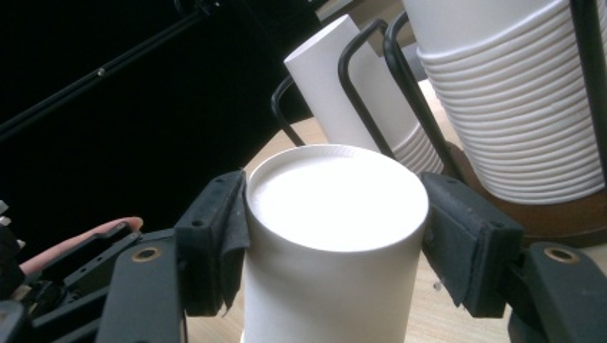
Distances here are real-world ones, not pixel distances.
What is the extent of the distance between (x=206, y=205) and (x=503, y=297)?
0.067 metres

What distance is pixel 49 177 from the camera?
3.533 ft

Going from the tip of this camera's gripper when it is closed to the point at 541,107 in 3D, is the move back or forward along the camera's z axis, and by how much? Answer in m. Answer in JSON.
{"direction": "forward", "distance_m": 0.022}

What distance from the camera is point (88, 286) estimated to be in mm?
184

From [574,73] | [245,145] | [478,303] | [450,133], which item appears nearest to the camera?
[478,303]

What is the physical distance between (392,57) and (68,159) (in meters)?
1.296

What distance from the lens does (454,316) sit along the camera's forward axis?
0.163 metres

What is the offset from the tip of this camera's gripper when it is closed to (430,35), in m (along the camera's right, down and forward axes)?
(0.052, -0.071, 0.035)

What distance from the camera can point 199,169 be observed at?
52.10 inches

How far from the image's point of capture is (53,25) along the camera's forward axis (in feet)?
3.482

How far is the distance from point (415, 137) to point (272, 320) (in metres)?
0.177

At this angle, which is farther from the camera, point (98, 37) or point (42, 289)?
point (98, 37)

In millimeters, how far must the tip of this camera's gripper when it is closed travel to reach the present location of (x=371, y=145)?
112

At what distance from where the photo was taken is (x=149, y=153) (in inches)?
48.19

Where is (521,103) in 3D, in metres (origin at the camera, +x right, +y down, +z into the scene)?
(0.096, -0.030, 0.136)

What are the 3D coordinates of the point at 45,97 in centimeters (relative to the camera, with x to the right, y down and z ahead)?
(-89.1, -25.5, 106.8)

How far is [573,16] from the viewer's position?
0.370 ft

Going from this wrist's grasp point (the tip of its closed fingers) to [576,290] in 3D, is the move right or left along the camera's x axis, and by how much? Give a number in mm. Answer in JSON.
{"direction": "right", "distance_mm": 37}

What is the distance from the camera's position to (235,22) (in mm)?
1356

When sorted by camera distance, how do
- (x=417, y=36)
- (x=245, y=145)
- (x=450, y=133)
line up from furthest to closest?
(x=245, y=145) > (x=450, y=133) > (x=417, y=36)

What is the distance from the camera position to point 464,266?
0.226 feet

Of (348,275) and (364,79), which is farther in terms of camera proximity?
(364,79)

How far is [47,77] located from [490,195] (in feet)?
4.498

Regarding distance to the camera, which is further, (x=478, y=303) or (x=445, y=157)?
(x=445, y=157)

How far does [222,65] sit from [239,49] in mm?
106

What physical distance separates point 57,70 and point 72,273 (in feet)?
3.980

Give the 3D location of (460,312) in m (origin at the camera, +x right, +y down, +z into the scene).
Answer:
(0.083, 0.074, 0.163)
